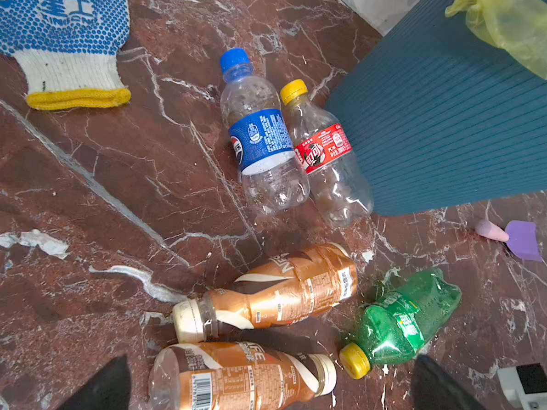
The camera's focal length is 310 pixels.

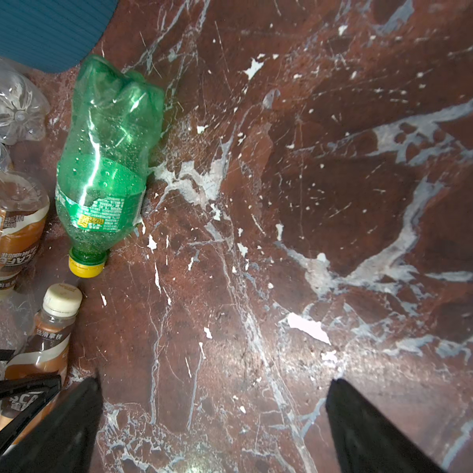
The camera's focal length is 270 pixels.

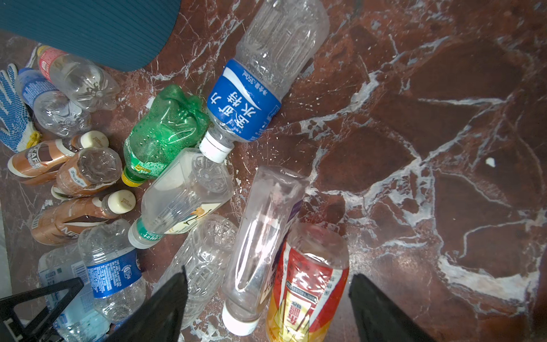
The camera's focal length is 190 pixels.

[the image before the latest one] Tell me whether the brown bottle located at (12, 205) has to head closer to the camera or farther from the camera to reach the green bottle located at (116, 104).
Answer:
closer
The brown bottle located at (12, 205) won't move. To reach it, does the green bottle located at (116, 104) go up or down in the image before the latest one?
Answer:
down
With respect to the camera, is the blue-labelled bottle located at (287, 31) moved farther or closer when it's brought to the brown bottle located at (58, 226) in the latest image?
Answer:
farther
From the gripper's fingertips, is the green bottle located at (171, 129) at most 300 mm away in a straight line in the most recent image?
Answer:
yep
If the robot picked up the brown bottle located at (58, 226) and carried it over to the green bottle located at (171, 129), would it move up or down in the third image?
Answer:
up
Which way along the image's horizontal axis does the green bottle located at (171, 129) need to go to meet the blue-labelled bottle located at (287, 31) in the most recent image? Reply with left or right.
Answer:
right
